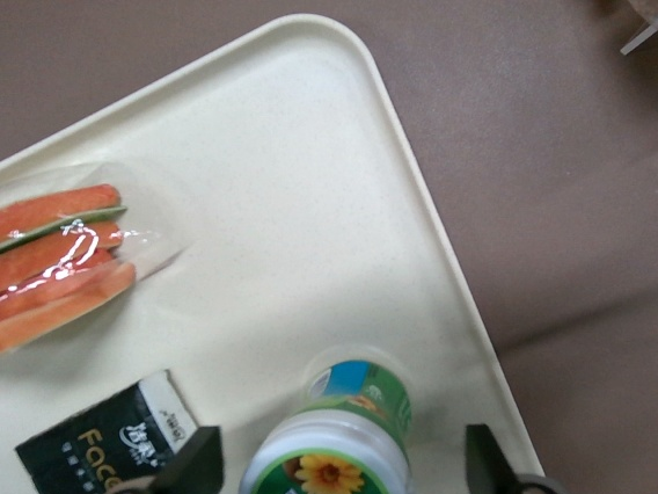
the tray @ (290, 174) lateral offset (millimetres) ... left: 30
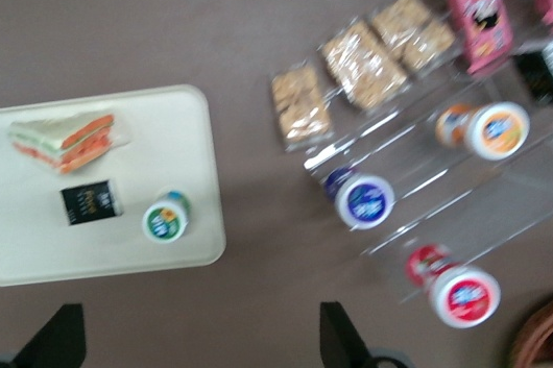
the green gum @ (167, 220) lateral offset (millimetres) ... left: 74
